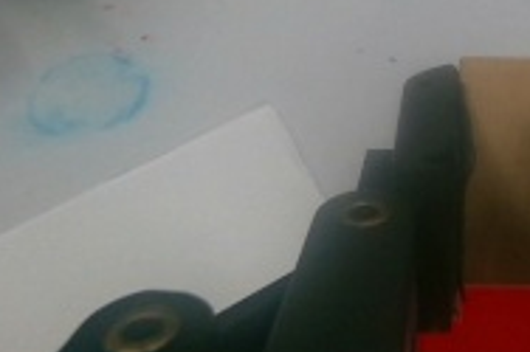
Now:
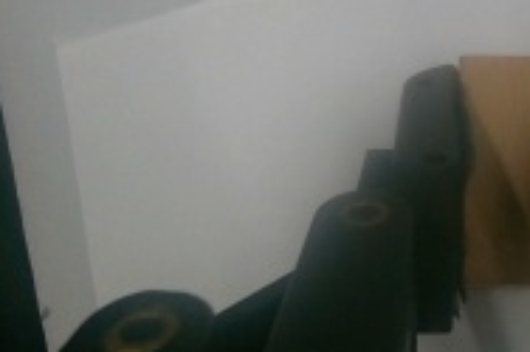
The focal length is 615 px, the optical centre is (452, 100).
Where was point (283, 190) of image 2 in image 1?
[7, 350]
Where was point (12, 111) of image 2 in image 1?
out of view
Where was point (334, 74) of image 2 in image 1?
[41, 277]
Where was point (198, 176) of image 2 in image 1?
out of view
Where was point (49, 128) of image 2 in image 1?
out of view
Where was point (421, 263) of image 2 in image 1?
on the gripper
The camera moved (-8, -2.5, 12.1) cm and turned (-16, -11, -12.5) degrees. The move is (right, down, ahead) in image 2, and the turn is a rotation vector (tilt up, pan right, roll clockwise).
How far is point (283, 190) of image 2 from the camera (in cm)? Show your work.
Same point in image 1: (7, 350)
Lens distortion: too large to triangulate
Estimated depth ~ 11.5 cm
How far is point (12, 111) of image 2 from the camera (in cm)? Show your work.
Same point in image 1: out of view, so can't triangulate
Estimated depth ~ 12.1 cm
